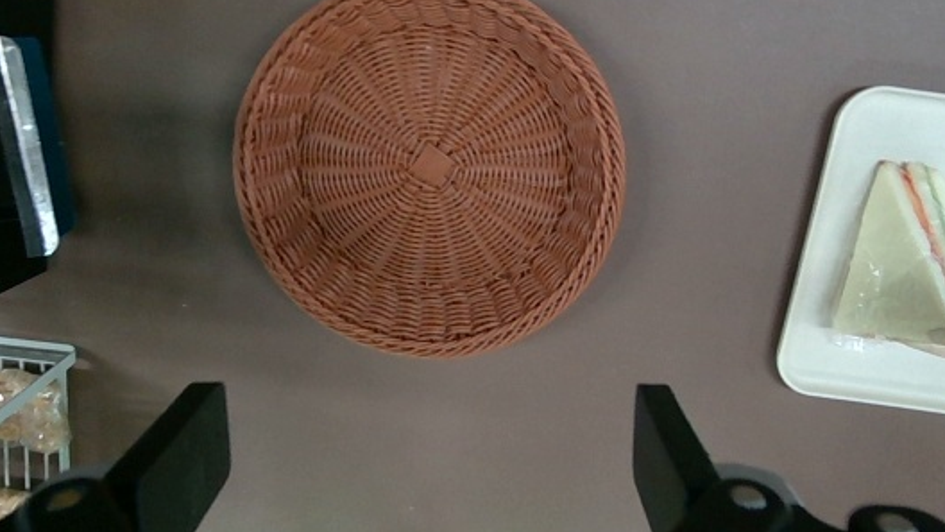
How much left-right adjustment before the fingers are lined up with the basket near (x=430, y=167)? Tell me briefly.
Probably 1.2 inches to the left.
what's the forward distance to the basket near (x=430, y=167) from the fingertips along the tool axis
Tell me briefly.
Something like 15.6 inches.
